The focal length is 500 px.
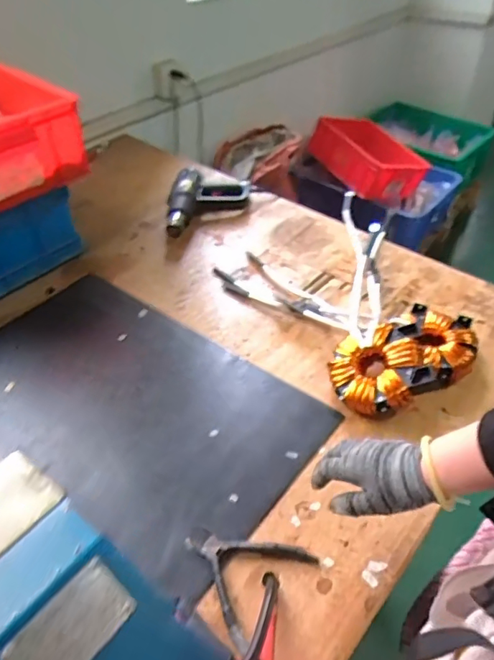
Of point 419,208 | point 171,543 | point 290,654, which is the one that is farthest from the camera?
point 419,208

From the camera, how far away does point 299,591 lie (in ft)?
1.88

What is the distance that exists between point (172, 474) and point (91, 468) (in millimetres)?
115

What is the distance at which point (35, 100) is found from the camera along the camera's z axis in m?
0.87

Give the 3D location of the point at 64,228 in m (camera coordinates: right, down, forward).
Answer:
(-0.354, -0.198, 0.981)

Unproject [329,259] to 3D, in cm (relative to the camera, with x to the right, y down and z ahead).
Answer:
(17.0, -14.5, 103.7)

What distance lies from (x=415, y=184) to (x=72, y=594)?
6.397ft

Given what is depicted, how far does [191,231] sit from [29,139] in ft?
1.22

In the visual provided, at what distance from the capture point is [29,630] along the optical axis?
0.35 metres

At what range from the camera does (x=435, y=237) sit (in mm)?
2173

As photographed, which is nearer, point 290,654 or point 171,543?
point 290,654

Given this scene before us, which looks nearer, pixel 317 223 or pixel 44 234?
pixel 44 234

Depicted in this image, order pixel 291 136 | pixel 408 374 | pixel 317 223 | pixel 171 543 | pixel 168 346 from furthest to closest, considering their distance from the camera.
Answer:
pixel 291 136 > pixel 317 223 > pixel 168 346 > pixel 408 374 > pixel 171 543

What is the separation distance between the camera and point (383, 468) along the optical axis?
492mm

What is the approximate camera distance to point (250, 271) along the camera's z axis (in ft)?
3.26

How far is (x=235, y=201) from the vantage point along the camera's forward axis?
113.0cm

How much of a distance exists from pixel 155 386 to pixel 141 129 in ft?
3.22

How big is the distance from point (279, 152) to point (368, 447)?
1306mm

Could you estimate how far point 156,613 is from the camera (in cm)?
38.9

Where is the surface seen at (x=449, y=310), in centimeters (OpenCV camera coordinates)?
(36.3, -3.4, 90.2)

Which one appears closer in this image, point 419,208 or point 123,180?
point 123,180

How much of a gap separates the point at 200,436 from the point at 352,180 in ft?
5.13

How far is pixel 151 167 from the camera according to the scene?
4.188ft
